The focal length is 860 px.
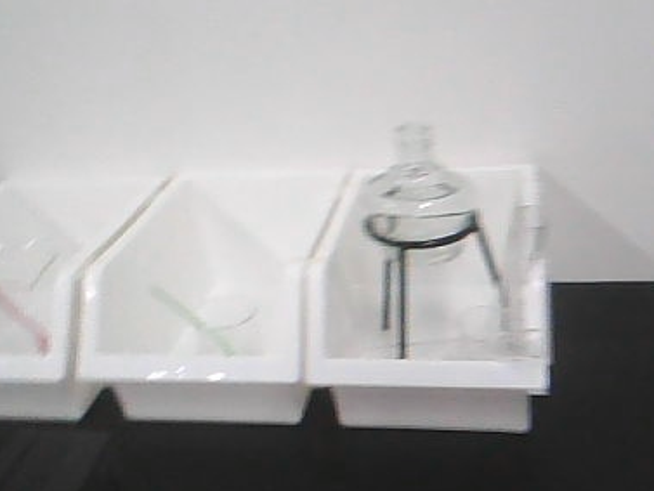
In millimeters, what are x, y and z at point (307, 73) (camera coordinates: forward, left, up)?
(715, 15, 142)

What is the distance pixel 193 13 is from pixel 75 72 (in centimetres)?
12.0

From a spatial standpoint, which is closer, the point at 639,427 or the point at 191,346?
the point at 639,427

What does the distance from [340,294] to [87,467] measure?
0.513 m

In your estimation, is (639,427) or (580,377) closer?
(639,427)

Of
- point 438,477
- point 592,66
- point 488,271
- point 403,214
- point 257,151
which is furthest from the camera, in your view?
point 257,151

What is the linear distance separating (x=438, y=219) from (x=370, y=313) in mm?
136

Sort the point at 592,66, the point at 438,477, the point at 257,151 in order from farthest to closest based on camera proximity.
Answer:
the point at 257,151 > the point at 592,66 > the point at 438,477

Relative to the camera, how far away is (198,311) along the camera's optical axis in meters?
0.731

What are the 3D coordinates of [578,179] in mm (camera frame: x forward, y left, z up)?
(708, -211, 56)

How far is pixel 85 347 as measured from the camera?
1.949 feet

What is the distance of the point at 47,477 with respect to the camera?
102mm

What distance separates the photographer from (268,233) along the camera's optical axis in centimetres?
76.7

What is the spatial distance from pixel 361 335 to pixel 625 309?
0.733 ft

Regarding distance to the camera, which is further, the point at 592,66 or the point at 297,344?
the point at 592,66

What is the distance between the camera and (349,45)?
69.8 centimetres

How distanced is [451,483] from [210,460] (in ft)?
0.529

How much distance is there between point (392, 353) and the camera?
0.641 metres

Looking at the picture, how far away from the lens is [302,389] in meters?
0.602

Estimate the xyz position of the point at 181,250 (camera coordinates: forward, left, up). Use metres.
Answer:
(0.728, 0.121, -0.005)

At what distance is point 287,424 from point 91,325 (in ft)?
0.491

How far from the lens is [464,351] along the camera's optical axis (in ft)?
2.056

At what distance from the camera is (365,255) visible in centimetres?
67.6
